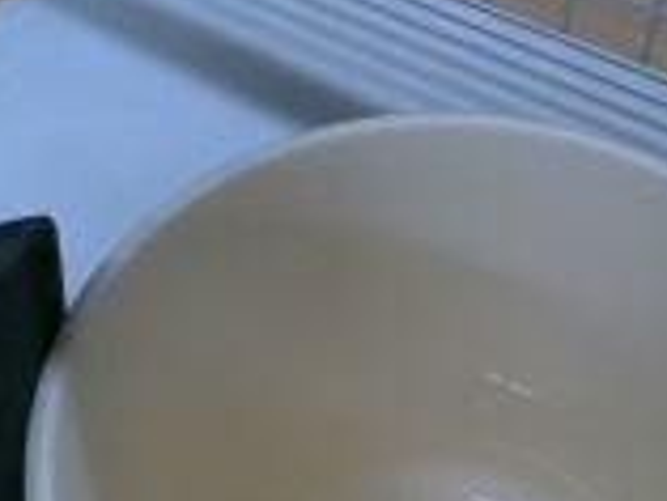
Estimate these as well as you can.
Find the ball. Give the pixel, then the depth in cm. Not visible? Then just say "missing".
missing
